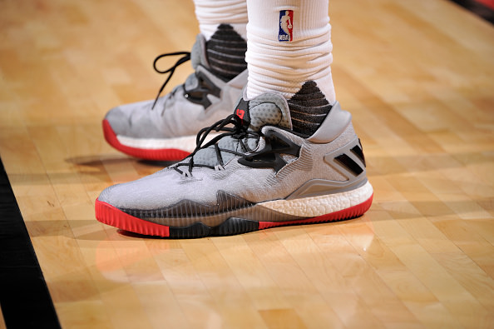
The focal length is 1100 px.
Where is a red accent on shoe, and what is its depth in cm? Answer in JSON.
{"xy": [326, 216], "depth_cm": 129.8}
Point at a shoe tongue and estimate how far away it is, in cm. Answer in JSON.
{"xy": [264, 112], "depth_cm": 125.3}
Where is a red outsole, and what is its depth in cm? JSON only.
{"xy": [162, 230], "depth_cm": 125.1}
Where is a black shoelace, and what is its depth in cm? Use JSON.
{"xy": [229, 131], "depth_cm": 130.0}
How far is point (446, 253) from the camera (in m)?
1.248
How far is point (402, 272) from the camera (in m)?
1.206
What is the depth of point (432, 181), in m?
1.426
